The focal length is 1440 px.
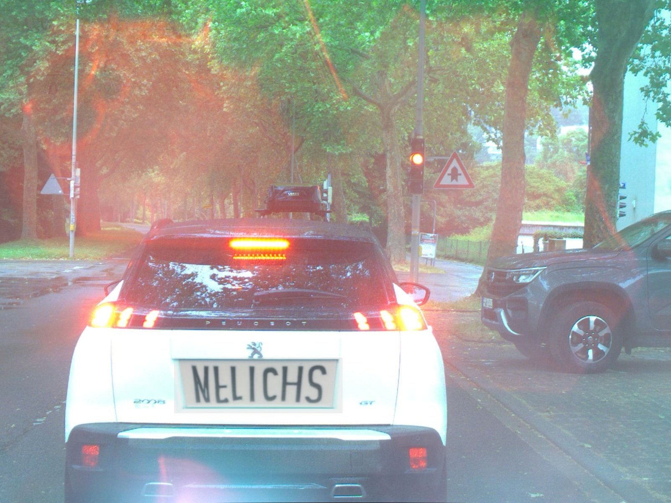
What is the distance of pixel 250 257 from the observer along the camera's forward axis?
6.27 metres

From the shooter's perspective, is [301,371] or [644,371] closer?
[301,371]

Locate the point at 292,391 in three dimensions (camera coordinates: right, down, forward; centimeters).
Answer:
(-19, 60, 620)

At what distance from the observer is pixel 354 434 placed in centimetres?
622

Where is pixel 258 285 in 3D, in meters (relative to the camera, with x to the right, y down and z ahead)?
(-0.33, 0.15, 6.19)

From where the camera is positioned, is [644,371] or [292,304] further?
[644,371]

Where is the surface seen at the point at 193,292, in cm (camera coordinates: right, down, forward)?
(-62, 18, 633)

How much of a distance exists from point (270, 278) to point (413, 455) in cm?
98

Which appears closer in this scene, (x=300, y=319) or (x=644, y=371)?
(x=300, y=319)

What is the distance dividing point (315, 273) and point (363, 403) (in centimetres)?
59

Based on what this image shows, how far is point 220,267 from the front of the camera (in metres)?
6.21

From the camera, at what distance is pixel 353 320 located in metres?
6.20

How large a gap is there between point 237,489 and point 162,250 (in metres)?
1.09

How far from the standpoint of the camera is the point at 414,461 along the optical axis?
6135 millimetres

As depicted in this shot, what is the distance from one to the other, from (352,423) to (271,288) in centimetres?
67

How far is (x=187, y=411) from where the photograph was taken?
242 inches

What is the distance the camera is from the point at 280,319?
20.3ft

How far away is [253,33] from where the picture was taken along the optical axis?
46.5 metres

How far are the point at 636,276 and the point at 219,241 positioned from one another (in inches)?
385

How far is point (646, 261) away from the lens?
1523cm

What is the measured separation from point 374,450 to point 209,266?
1.05 metres
